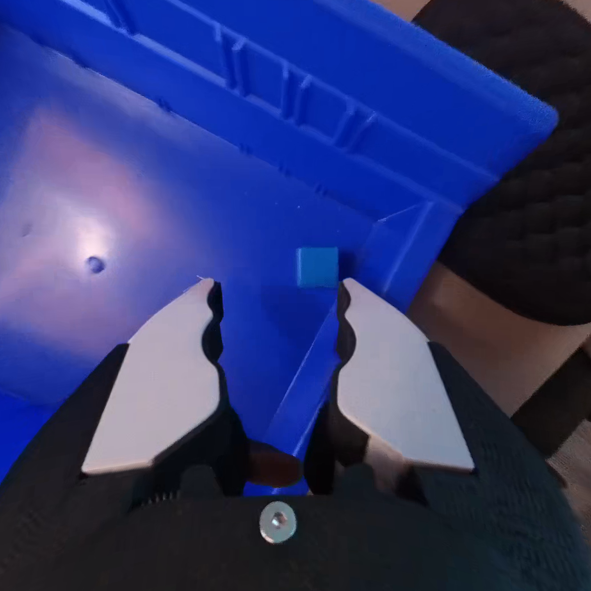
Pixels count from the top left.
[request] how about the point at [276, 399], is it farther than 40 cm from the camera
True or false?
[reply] false
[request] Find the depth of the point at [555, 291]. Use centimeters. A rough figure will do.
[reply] The distance between the lens and the point at [555, 291] is 17 cm.
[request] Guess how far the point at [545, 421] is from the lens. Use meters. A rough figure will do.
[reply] From the lens, the point at [545, 421] is about 0.27 m away.
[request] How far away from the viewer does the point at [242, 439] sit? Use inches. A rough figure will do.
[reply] From the viewpoint of this photo, the point at [242, 439] is 7 in away.
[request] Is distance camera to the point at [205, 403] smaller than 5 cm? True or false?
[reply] false
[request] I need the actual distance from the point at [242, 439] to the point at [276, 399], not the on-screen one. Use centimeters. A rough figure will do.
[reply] The point at [276, 399] lies at a distance from the point at [242, 439] of about 3 cm.
